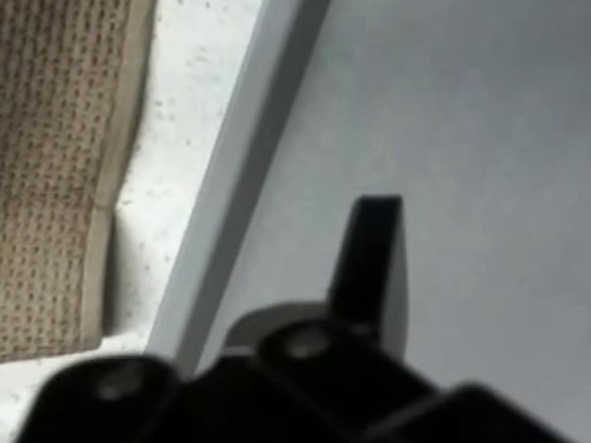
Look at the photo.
Say the depth of point 16,368. Answer in centimetres. Format: JSON

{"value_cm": 44.7}

What's the camera depth reading for point 558,388? Answer in centimetres. Format: JSON

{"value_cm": 42.4}

Distance of point 328,143 from the lens? Answer in centimetres. Format: JSON

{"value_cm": 38.2}

What's the depth of point 449,217 in this frame? Answer in centimetres. Format: JSON

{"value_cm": 39.1}

